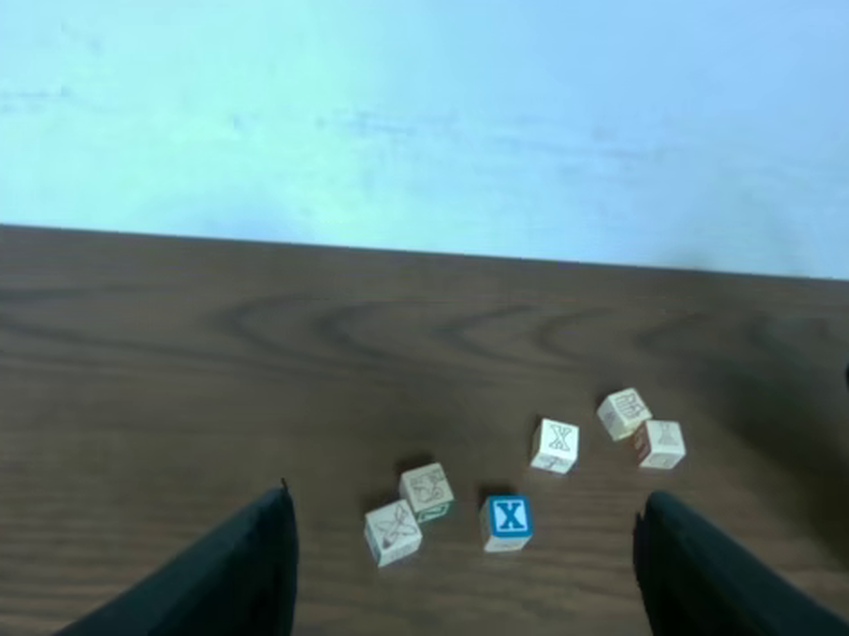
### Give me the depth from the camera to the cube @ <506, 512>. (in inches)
Roughly 16.5 inches from the viewpoint.

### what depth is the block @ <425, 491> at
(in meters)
About 0.416 meters.

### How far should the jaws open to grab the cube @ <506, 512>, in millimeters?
Best guess: 35 millimeters.

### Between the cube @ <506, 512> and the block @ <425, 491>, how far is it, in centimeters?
6.0 centimeters

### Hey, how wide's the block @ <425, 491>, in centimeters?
About 3.1 centimeters.

